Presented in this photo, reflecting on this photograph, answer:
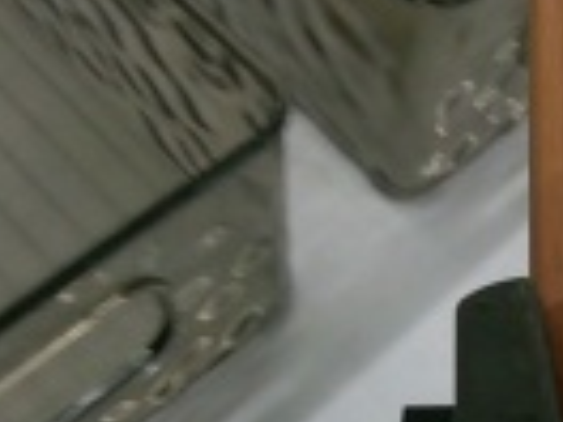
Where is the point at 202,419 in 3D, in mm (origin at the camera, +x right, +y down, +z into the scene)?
(-17, 48, 215)

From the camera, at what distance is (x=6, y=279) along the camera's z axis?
0.23 m

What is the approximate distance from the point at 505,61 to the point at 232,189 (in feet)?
0.27

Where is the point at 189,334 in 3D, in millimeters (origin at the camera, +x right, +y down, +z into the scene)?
(-18, 26, 195)

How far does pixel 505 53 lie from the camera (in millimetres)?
209

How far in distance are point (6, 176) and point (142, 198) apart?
34 mm

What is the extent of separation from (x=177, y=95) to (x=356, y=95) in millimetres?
41

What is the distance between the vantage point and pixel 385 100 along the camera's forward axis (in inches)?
8.37

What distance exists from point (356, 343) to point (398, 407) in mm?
19

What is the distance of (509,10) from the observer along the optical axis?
0.19 meters

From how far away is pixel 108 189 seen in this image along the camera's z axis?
0.809ft

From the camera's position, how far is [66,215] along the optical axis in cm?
24.3

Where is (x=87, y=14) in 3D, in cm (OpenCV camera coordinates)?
(-4.2, -4.4, 22.8)

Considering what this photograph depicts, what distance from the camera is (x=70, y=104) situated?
26.0 cm

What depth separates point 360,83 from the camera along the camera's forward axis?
21.7cm

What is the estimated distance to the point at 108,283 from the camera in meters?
0.16
